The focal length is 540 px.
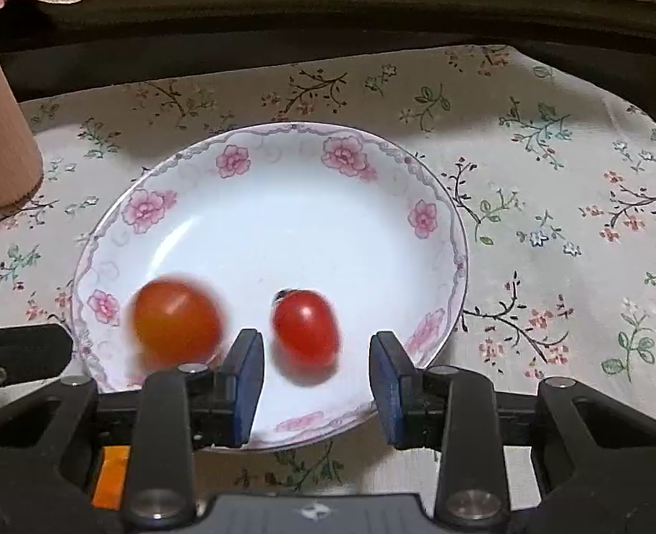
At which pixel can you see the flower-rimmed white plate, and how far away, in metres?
(238, 166), 0.299 metres

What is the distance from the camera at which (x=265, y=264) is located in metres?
0.274

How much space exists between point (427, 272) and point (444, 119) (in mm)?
135

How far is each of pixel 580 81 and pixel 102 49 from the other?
0.339 metres

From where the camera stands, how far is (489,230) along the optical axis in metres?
0.274

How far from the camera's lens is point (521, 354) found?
0.231 m

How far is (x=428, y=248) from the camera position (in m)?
0.249

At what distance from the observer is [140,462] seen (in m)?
0.067

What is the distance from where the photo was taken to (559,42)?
29.6 centimetres

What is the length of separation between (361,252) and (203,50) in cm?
19.4

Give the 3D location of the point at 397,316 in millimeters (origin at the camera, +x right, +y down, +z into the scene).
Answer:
(31, 22, 238)

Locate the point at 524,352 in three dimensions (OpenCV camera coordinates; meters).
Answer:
(0.088, 0.040, 0.231)

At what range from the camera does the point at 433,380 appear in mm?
107

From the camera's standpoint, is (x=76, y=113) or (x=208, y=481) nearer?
(x=208, y=481)

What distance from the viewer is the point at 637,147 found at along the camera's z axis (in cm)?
29.3

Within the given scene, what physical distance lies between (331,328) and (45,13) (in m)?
0.369

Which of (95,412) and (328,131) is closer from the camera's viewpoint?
(95,412)

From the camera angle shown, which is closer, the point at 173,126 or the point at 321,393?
the point at 321,393
